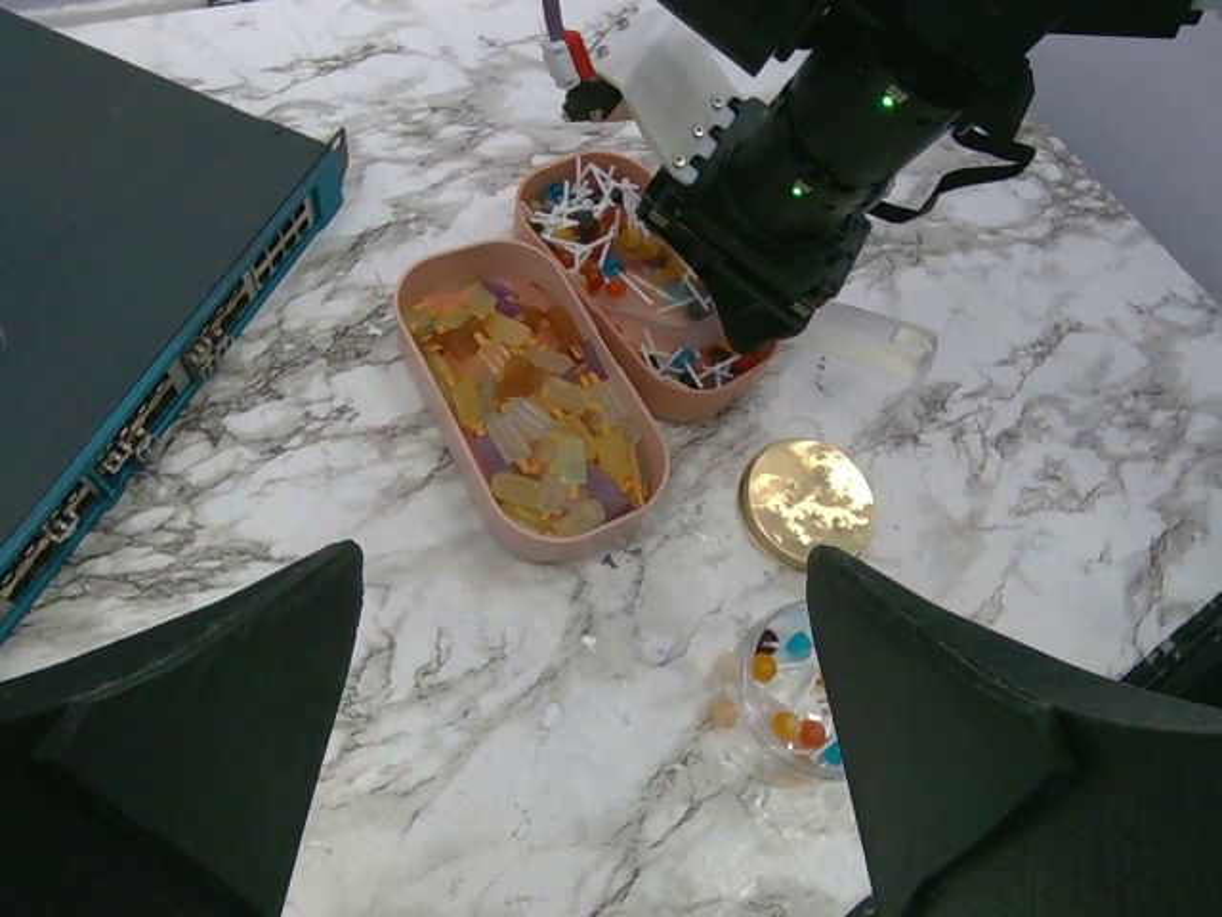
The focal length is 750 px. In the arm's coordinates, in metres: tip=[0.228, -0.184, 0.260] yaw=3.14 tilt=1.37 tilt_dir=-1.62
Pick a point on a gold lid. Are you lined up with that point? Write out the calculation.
Gold lid: pixel (804, 495)
Where the gripper would land if it went straight down: (500, 744)
Error right in the picture ≈ 0.171 m
Error up in the picture ≈ 0.144 m
Picture right, in the arm's axes = (cos(yaw), sin(yaw)) = (cos(3.14), sin(3.14)) = (-1.000, 0.002)
Picture up, in the arm's axes = (-sin(yaw), cos(yaw)) = (-0.002, -1.000)
Move = error right × picture right + error up × picture up = 0.171 × (-1.000, 0.002) + 0.144 × (-0.002, -1.000) = (-0.171, -0.144) m
Goal = tip + move = (0.228, -0.184) + (-0.171, -0.144) = (0.057, -0.328) m
Distance to move = √((-0.171)² + (-0.144)²) = 0.224 m
Lined up (within 0.02 m)? 0.224 ≥ 0.02, so no
